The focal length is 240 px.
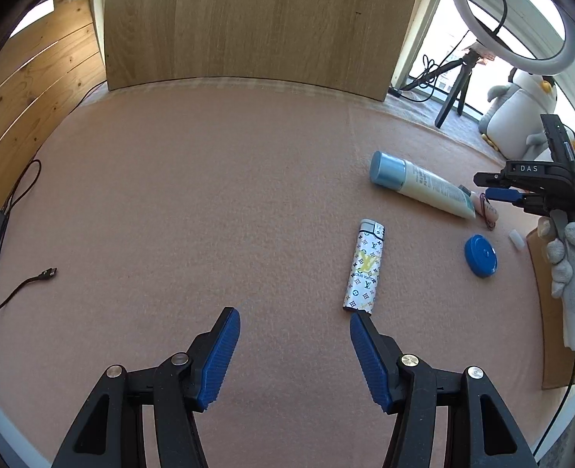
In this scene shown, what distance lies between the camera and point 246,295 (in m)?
0.166

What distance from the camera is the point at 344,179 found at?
0.235 meters

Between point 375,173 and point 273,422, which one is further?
point 375,173

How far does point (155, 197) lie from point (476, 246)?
1.098 ft

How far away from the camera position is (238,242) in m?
0.187

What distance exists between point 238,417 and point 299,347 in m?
0.066

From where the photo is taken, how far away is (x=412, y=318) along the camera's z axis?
168 millimetres

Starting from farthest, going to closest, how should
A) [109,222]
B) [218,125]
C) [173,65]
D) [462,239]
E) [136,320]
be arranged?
[173,65], [218,125], [462,239], [109,222], [136,320]

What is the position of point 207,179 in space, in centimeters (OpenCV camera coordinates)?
(-7.7, -5.3, 21.7)

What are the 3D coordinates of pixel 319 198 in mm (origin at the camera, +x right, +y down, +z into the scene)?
(29, -33, 219)

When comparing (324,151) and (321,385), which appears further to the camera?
(324,151)

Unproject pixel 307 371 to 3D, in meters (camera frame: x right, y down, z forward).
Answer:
(0.013, 0.093, 0.143)

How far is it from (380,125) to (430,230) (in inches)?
7.09

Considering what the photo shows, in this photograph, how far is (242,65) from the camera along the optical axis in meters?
0.325

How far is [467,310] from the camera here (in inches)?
6.89

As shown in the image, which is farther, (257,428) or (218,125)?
(218,125)

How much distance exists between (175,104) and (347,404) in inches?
16.09

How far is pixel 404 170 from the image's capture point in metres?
0.214

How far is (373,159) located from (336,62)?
21.8 centimetres

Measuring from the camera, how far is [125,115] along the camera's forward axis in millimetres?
276

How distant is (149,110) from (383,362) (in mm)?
398

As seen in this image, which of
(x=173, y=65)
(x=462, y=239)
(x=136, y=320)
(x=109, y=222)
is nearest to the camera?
(x=136, y=320)

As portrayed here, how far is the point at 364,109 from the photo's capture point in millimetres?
324
